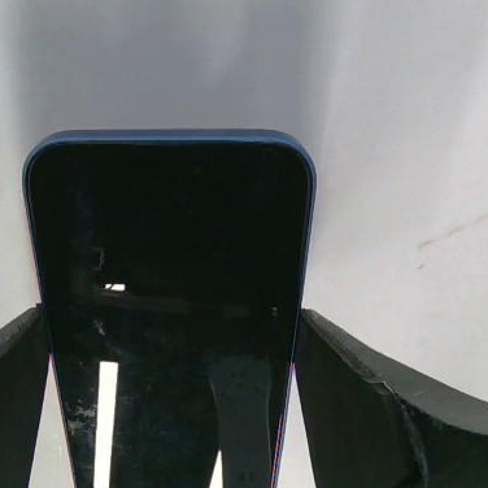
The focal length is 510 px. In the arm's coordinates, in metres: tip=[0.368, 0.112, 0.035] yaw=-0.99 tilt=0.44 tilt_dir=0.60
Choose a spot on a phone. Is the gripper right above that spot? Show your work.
Phone: pixel (169, 232)
Spot straight below the gripper: (172, 318)
Gap right in the picture ≈ -0.001 m
Gap up in the picture ≈ 0.029 m
Picture right, in the arm's axes = (cos(yaw), sin(yaw)) = (cos(-0.99), sin(-0.99)) = (0.549, -0.836)
Picture up, in the arm's axes = (-sin(yaw), cos(yaw)) = (0.836, 0.549)
Move = gap right × picture right + gap up × picture up = -0.001 × (0.549, -0.836) + 0.029 × (0.836, 0.549) = (0.024, 0.017) m
Goal = tip + move = (0.368, 0.112) + (0.024, 0.017) = (0.392, 0.129) m
Length of the move = √(0.024² + 0.017²) = 0.029 m
Lined up (within 0.02 m)? 0.029 ≥ 0.02, so no
